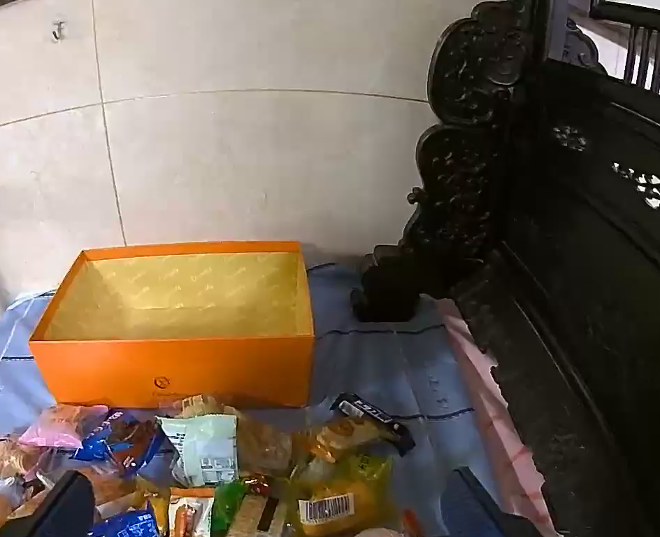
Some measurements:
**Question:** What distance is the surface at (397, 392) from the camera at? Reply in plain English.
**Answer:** That's 53.5cm.

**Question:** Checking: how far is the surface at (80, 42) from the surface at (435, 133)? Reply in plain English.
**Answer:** My estimate is 48.8cm.

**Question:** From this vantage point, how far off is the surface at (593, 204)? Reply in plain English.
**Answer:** Around 40.3cm.

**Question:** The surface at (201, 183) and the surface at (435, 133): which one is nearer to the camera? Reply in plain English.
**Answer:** The surface at (435, 133) is nearer the lens.

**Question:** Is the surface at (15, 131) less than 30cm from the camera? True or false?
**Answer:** false

